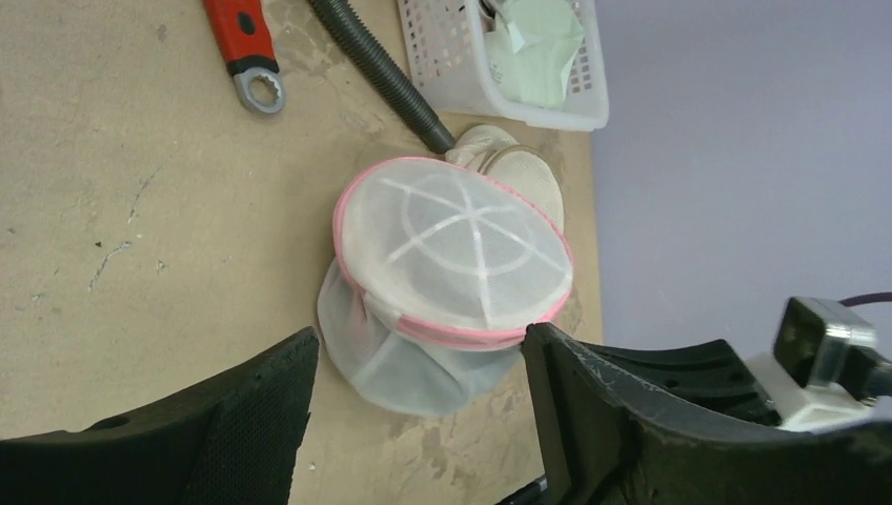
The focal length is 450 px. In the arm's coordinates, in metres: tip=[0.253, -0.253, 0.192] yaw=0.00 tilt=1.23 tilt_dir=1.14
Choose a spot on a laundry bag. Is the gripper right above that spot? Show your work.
Laundry bag: at (450, 273)
Where the gripper would land: (198, 338)
Gap right in the picture ≈ 0.086 m
Gap up in the picture ≈ 0.038 m
Picture right, in the arm's axes = (cos(yaw), sin(yaw)) = (cos(0.00), sin(0.00)) = (1.000, 0.000)
Picture up, in the arm's axes = (-sin(yaw), cos(yaw)) = (0.000, 1.000)
Move = gap right * picture right + gap up * picture up = 0.086 * (1.000, 0.000) + 0.038 * (0.000, 1.000) = (0.086, 0.038) m
Target = tip + move = (0.253, -0.253) + (0.086, 0.038) = (0.339, -0.215) m
Distance to move = sqrt(0.086^2 + 0.038^2) = 0.094 m
Lined up (within 0.02 m)? 0.094 >= 0.02, so no
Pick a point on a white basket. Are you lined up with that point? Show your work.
White basket: at (453, 81)
Where the gripper would land: (198, 338)
Gap right in the picture ≈ 0.143 m
Gap up in the picture ≈ 0.207 m
Picture right, in the arm's axes = (cos(yaw), sin(yaw)) = (cos(0.00), sin(0.00)) = (1.000, 0.000)
Picture up, in the arm's axes = (-sin(yaw), cos(yaw)) = (0.000, 1.000)
Move = gap right * picture right + gap up * picture up = 0.143 * (1.000, 0.000) + 0.207 * (0.000, 1.000) = (0.143, 0.207) m
Target = tip + move = (0.253, -0.253) + (0.143, 0.207) = (0.396, -0.046) m
Distance to move = sqrt(0.143^2 + 0.207^2) = 0.252 m
Lined up (within 0.02 m)? 0.252 >= 0.02, so no
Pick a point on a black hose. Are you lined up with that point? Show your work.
Black hose: at (358, 42)
Where the gripper would land: (198, 338)
Gap right in the picture ≈ 0.082 m
Gap up in the picture ≈ 0.230 m
Picture right, in the arm's axes = (cos(yaw), sin(yaw)) = (cos(0.00), sin(0.00)) = (1.000, 0.000)
Picture up, in the arm's axes = (-sin(yaw), cos(yaw)) = (0.000, 1.000)
Move = gap right * picture right + gap up * picture up = 0.082 * (1.000, 0.000) + 0.230 * (0.000, 1.000) = (0.082, 0.230) m
Target = tip + move = (0.253, -0.253) + (0.082, 0.230) = (0.335, -0.023) m
Distance to move = sqrt(0.082^2 + 0.230^2) = 0.244 m
Lined up (within 0.02 m)? 0.244 >= 0.02, so no
